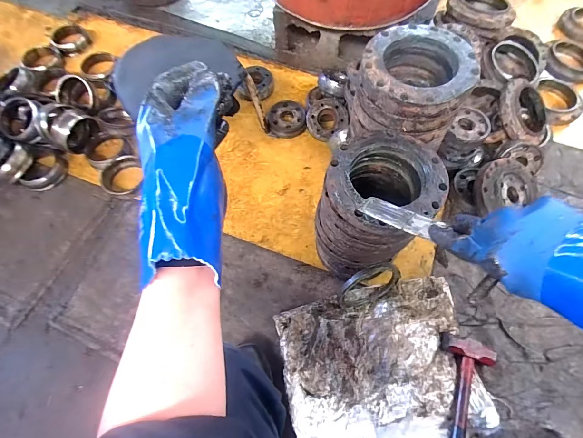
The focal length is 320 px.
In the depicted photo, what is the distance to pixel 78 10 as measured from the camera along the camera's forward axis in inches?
49.38

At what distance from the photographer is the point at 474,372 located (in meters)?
0.70

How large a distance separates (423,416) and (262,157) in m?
0.77

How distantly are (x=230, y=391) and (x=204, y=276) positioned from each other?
0.11 metres

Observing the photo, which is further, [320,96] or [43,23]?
[43,23]

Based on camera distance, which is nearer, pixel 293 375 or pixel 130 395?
pixel 130 395

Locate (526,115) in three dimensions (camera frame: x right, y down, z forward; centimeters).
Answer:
(72.1, -31.6, 96.9)

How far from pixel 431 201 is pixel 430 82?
0.29 m

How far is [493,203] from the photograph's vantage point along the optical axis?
79.5 cm

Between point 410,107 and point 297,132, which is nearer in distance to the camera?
point 410,107

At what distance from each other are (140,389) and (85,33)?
56.69 inches

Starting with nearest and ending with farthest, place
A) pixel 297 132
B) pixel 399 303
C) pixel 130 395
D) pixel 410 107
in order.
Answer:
pixel 130 395 < pixel 410 107 < pixel 399 303 < pixel 297 132

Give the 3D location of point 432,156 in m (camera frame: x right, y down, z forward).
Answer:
(0.249, -0.110, 0.556)

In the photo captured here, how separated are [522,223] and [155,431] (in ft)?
1.17

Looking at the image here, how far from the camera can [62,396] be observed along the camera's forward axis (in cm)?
72.1

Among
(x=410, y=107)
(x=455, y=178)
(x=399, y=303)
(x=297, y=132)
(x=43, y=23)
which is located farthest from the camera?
(x=43, y=23)

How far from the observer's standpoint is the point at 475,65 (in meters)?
0.55

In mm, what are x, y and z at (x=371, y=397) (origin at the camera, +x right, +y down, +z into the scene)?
(171, 383, 679)

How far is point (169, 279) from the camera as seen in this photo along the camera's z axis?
10.02 inches

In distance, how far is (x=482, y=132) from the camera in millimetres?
852

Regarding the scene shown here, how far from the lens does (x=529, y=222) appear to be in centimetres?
30.1

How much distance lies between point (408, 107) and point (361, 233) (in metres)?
0.23

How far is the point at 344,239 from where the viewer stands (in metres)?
0.60
